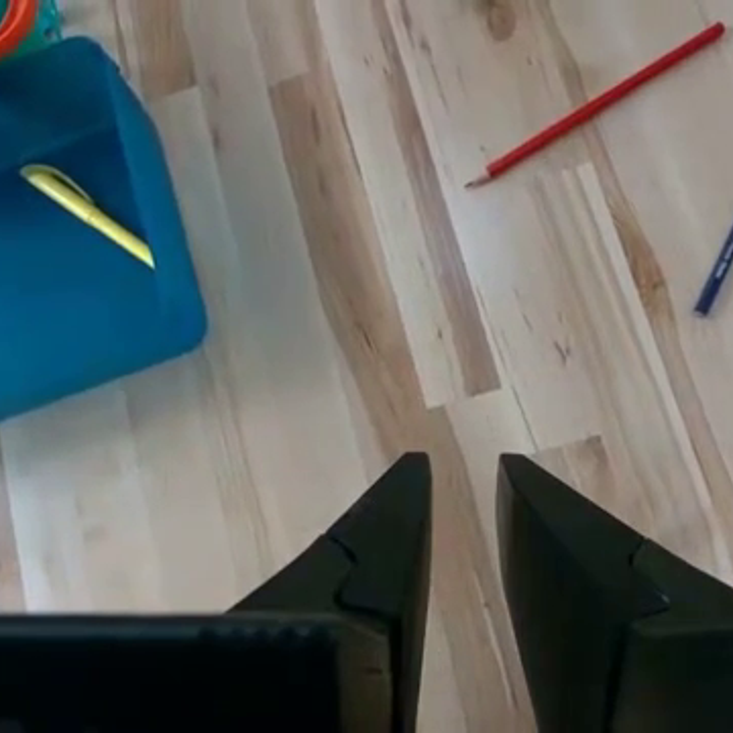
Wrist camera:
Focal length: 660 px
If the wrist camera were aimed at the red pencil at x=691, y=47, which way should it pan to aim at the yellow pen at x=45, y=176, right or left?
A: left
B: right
A
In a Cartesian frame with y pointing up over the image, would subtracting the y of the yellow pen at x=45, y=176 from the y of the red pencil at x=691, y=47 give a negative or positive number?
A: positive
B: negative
A
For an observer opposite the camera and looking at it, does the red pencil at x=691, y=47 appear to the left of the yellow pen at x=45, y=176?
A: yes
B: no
A
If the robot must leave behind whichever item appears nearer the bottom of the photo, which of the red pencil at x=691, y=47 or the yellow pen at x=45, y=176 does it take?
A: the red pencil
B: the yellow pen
A
